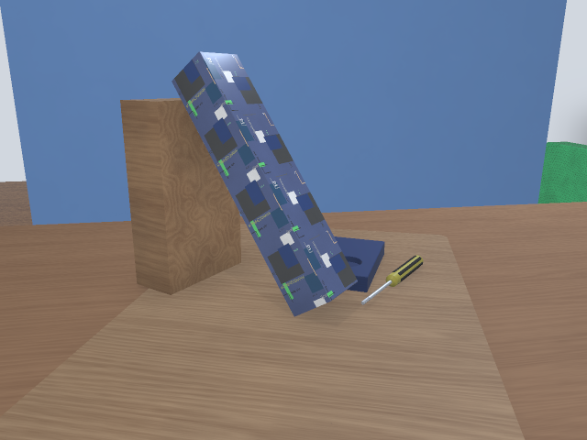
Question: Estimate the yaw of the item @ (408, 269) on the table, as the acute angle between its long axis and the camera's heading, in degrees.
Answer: 35 degrees

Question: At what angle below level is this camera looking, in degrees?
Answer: 16 degrees

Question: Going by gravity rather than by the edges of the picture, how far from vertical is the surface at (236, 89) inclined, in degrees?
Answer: 34 degrees

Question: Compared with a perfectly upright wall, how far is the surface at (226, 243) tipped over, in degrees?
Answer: 0 degrees

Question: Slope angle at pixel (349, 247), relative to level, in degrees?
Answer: 0 degrees

